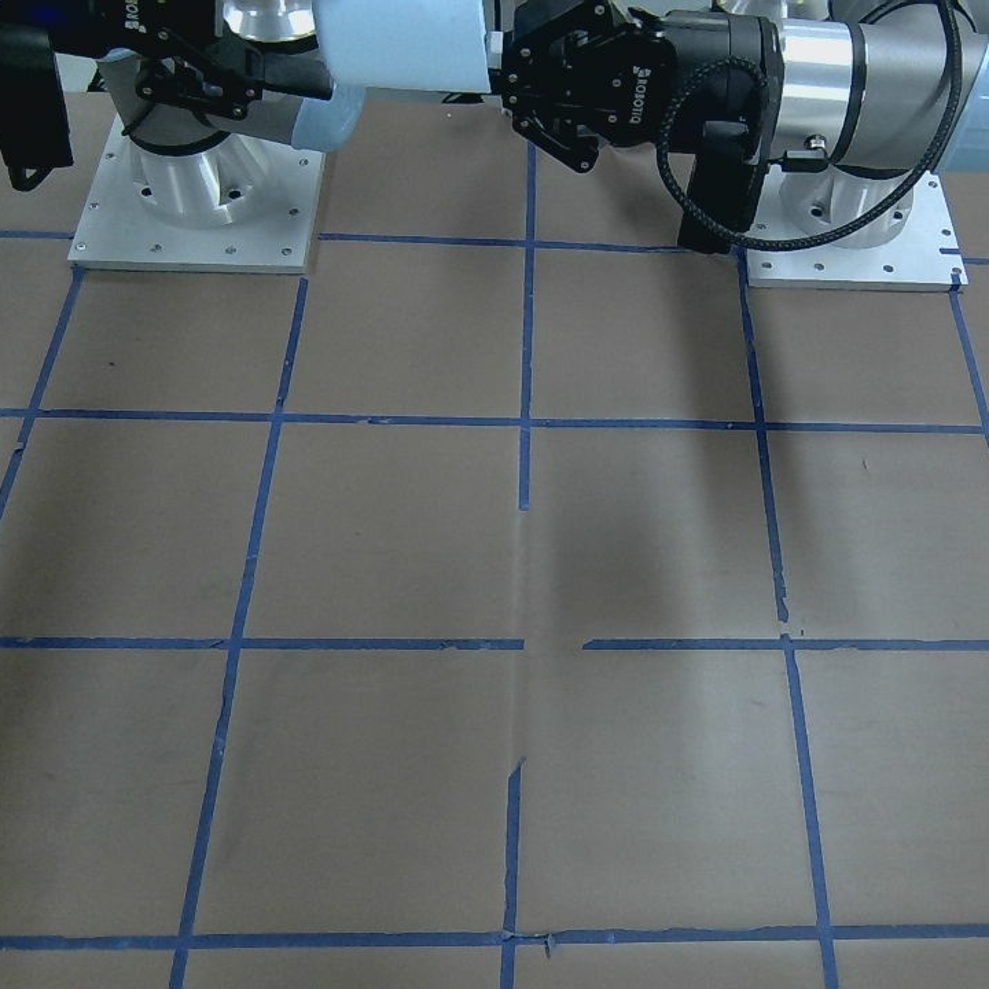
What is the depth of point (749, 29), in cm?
51.8
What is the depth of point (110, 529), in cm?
89.2
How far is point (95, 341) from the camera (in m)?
0.99
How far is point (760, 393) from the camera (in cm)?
99.9
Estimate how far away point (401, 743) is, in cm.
80.2
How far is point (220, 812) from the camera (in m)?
0.77
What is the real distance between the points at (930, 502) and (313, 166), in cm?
79.1
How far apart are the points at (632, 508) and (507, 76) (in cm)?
47.1
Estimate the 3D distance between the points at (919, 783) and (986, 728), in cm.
8.3
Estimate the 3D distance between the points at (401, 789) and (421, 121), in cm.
80.9
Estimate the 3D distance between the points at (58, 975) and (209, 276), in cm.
68.6
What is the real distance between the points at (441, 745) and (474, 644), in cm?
9.4
